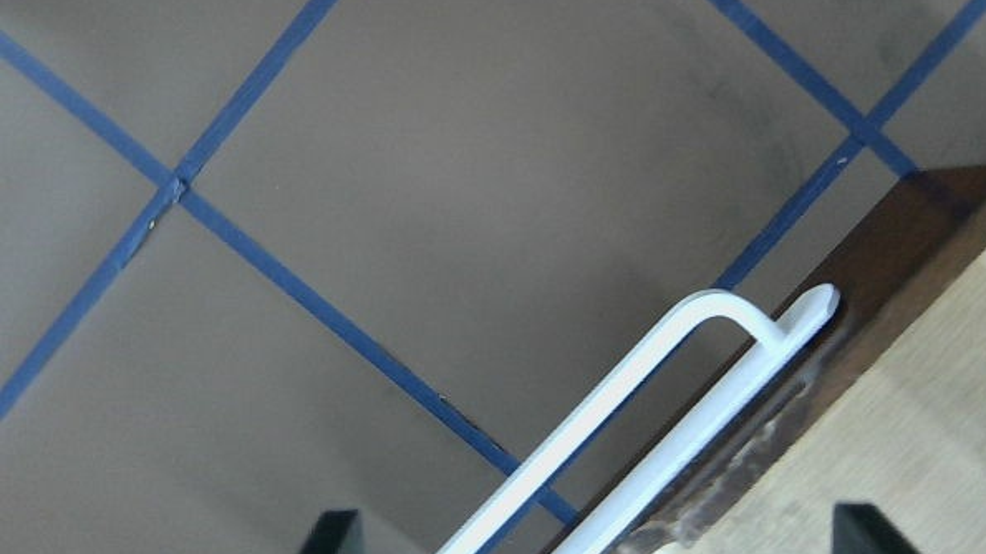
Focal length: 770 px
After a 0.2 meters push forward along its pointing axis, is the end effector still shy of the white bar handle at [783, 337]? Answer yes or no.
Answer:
no
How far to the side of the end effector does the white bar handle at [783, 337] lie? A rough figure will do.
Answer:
0.07 meters right
